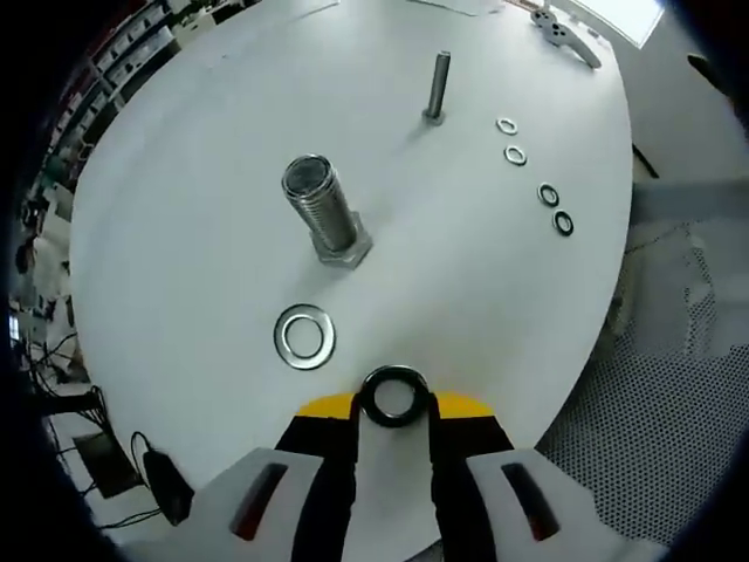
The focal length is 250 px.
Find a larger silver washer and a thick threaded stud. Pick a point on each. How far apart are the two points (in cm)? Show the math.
Larger silver washer: pixel (304, 336), depth ≈ 12.8 cm
Thick threaded stud: pixel (322, 210), depth ≈ 8.1 cm
Gap in the image plane ≈ 5.9 cm
Depth gap = 12.8 - 8.1 = 4.7 cm
Total distance = sqrt(gap in the image plane^2 + depth gap^2) = sqrt(5.9^2 + 4.7^2) = 7.5 cm
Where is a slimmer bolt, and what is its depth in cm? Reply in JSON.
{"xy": [438, 87], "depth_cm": 11.9}
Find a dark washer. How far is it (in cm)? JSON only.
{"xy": [393, 396], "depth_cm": 12.2}
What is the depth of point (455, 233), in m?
0.138
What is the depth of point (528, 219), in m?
0.140
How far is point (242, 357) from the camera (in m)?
0.125
